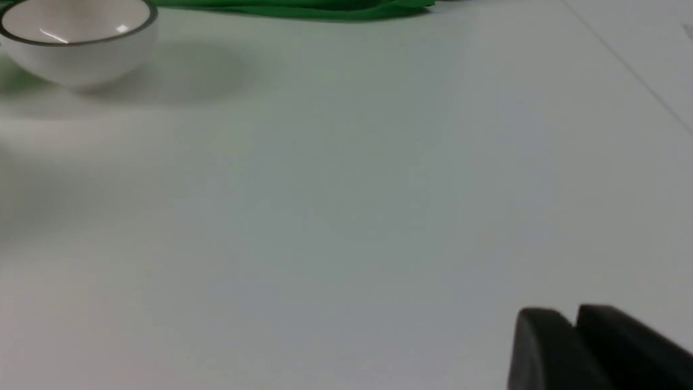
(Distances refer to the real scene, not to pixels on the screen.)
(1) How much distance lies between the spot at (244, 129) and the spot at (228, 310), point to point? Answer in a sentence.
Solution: The vector from the spot at (244, 129) to the spot at (228, 310) has a length of 6.9 inches.
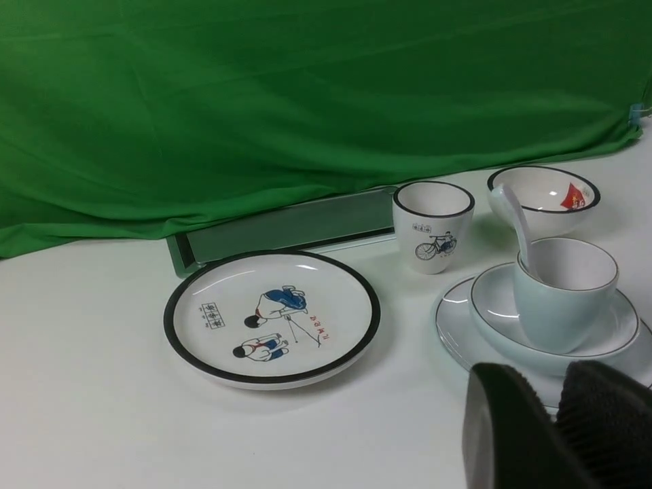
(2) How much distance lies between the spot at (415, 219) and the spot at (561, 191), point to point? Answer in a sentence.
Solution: The vector from the spot at (415, 219) to the spot at (561, 191) has a length of 8.5 inches.
